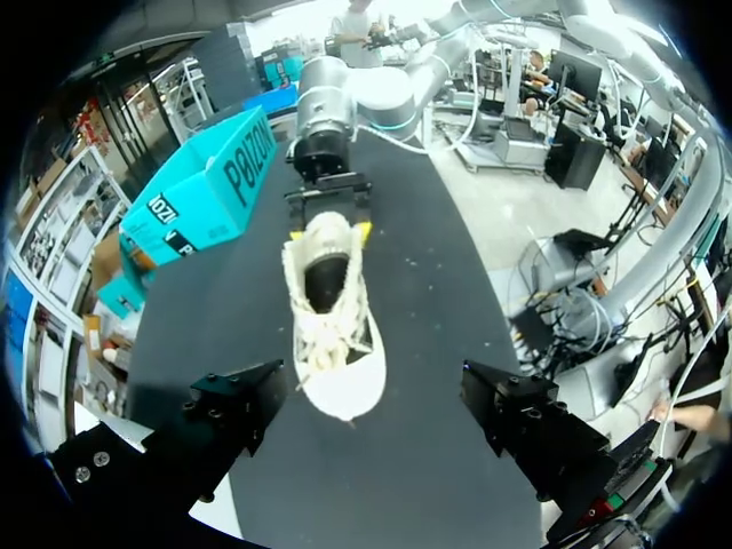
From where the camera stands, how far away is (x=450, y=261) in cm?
32.9

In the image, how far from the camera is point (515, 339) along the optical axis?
0.85 m

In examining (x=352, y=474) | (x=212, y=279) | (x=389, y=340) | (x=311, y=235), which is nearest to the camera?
(x=352, y=474)

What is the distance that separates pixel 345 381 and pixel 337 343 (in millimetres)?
37

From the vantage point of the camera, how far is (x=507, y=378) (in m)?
0.08

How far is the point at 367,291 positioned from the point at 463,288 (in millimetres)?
127

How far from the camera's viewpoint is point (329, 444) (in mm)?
219

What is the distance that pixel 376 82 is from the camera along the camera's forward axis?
0.30m

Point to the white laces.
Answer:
(326,331)

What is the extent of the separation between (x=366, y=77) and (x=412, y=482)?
565mm

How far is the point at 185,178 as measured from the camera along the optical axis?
50.3cm

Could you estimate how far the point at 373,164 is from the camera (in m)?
0.49

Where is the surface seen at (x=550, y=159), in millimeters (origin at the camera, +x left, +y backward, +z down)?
(-1544, -1481, -1059)

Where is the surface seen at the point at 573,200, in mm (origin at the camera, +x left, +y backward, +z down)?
(-1673, -1418, -673)

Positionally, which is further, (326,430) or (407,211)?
(407,211)

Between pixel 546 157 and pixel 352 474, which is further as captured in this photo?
pixel 546 157

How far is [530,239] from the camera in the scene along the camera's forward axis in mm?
1237

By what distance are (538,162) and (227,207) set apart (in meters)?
2.20
